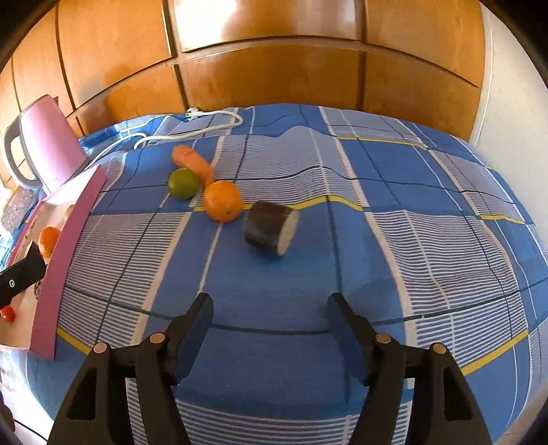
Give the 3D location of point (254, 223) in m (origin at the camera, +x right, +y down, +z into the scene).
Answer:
(-0.009, -0.010, 0.134)

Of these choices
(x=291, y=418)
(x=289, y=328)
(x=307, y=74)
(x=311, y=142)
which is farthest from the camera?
(x=307, y=74)

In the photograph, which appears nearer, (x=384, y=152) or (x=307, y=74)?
(x=384, y=152)

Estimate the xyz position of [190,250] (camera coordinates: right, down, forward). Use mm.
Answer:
(-63, 9, 161)

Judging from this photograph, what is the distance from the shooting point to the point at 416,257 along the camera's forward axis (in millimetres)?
136

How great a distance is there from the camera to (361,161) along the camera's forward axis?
23.1cm

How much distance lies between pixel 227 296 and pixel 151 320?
0.058m

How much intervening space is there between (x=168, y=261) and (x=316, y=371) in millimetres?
133

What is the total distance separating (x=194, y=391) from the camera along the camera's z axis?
0.090 meters

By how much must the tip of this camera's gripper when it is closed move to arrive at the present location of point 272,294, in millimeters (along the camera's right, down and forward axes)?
(1, -1, 1)

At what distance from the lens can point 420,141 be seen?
273 millimetres

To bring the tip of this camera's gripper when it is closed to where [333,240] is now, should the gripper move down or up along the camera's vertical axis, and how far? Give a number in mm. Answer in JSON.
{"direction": "up", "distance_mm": 35}

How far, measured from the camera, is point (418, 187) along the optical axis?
7.65 inches

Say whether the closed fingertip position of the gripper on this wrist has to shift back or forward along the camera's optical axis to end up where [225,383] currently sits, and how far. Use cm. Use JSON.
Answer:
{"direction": "back", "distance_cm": 3.5}

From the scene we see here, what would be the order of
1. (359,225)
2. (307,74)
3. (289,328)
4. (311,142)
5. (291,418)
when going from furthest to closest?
(307,74), (311,142), (359,225), (289,328), (291,418)

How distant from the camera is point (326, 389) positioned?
87mm

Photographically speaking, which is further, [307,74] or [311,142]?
[307,74]

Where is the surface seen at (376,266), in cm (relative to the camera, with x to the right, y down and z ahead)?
(7.6, 1.9, 13.4)

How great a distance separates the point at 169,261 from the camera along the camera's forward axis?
155mm

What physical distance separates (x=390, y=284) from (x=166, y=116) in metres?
0.499

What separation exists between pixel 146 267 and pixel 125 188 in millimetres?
163

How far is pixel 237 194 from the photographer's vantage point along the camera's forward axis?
6.63 inches

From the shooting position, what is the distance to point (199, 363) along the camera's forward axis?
10.2 centimetres

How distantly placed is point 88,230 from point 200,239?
0.169 m

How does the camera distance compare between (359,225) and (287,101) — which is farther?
(287,101)

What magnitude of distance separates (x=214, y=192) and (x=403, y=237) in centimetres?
16.2

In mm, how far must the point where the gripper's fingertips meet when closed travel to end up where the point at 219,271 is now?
42
